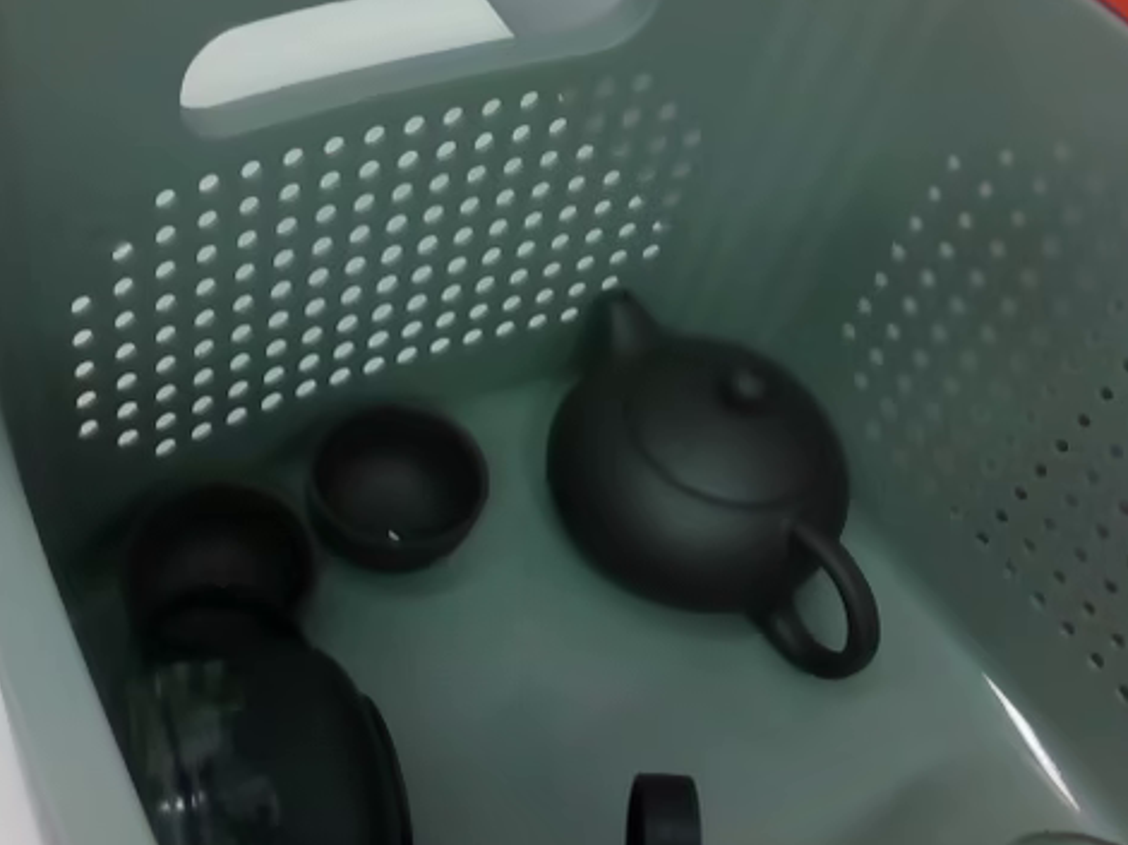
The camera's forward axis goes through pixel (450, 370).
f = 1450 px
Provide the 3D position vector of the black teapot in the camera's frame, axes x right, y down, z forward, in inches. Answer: (2.5, 1.0, 14.5)
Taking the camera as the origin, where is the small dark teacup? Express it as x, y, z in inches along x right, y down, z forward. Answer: (-0.5, 1.3, 15.5)
